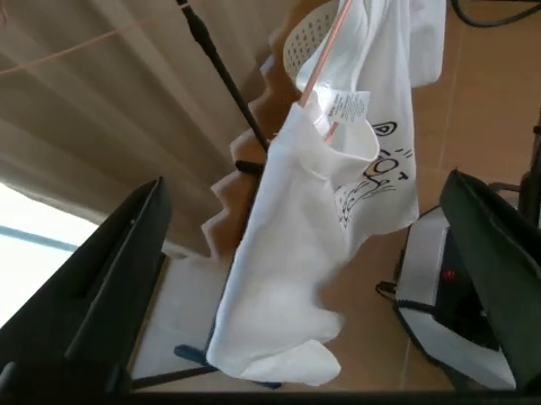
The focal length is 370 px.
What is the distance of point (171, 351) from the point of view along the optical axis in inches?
53.47

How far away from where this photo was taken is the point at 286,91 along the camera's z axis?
1.578 meters

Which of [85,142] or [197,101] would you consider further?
[197,101]

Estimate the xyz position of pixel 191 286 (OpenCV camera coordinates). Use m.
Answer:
(-0.308, 0.326, 1.423)

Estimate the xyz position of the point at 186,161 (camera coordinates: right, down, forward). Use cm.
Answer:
(-28.4, -14.0, 124.3)

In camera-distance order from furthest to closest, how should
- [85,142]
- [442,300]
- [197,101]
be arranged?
[197,101] > [442,300] > [85,142]

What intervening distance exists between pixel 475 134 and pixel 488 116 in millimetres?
92

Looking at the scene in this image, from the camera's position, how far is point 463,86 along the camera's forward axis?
1.405 m

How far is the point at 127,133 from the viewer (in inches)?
35.04

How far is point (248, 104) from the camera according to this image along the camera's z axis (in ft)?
5.124

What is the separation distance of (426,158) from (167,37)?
98.0cm

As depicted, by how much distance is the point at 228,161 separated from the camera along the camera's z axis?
1.428m

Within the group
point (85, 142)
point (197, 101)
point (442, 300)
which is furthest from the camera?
point (197, 101)

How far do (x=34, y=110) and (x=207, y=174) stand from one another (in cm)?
76.8

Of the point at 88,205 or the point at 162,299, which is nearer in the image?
the point at 88,205

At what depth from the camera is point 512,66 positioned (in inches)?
54.22

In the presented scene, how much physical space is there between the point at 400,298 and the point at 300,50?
947mm

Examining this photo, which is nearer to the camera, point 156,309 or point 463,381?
point 463,381

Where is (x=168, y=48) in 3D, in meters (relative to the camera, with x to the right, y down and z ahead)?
(-0.282, -0.427, 1.012)

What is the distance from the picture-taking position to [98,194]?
84.4 centimetres

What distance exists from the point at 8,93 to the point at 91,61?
0.707ft

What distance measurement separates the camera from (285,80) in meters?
1.596

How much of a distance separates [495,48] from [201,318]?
156.7cm
